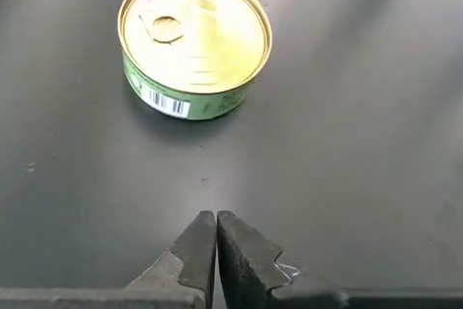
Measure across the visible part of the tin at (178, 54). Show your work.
True size ≈ 7.9 cm
Endpoints: (123, 54), (269, 54)
Apparent size = 269 − 123 = 146 px
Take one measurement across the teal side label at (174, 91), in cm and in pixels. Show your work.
True size ≈ 6.4 cm
Endpoints: (127, 79), (233, 108)
Apparent size = √((233 − 127)² + (108 − 79)²) = 110 px
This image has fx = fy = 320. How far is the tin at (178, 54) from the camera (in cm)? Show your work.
Depth = focal length × true size ÷ apparent size = 320 × 7.9 ÷ 146 = 17.3 cm
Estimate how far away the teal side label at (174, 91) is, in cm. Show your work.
Depth = focal length × true size ÷ apparent size = 320 × 6.4 ÷ 110 = 18.6 cm
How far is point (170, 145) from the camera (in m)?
0.188
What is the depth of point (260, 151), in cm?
19.5
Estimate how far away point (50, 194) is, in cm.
17.0
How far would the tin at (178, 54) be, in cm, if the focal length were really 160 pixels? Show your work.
Depth = focal length × true size ÷ apparent size = 160 × 7.9 ÷ 146 = 8.7 cm
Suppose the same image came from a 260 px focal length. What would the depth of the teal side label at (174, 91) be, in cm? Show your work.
Depth = focal length × true size ÷ apparent size = 260 × 6.4 ÷ 110 = 15.1 cm
